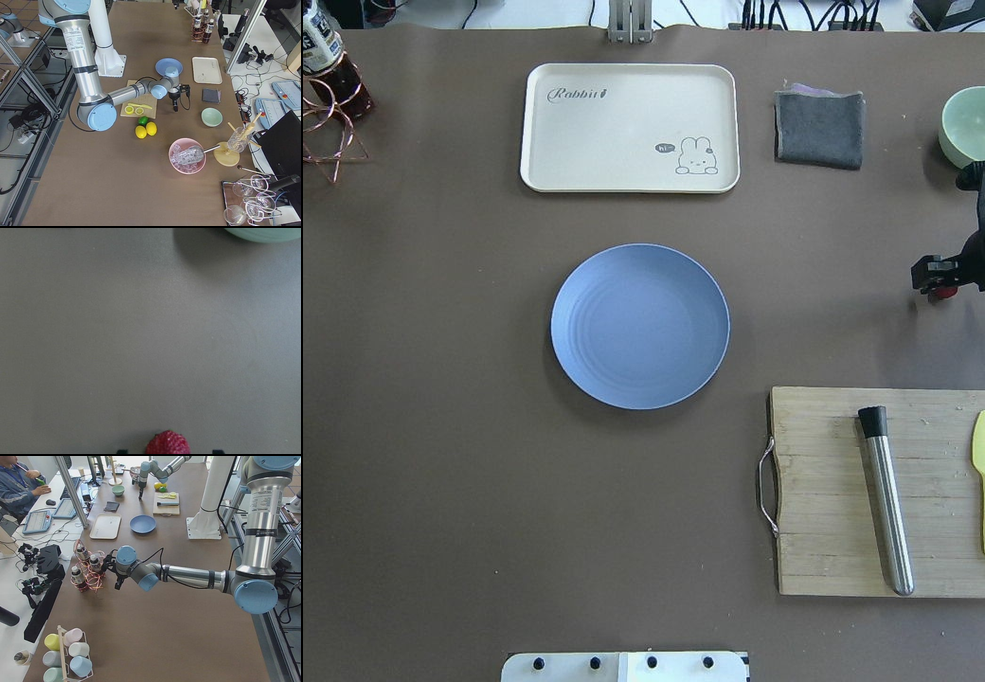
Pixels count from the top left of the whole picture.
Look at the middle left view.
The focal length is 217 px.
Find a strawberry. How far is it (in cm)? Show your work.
Location: (168, 443)
Endpoints: (149, 442), (187, 442)
Size in the image = 187 − 149 = 38 px
Physical size ≈ 2.7 cm
Distance from the camera = focal length × physical size ÷ size in the image = 217 × 2.7 ÷ 38 = 15.4 cm
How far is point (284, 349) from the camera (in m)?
0.188
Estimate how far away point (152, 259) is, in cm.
19.7
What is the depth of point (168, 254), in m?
0.200
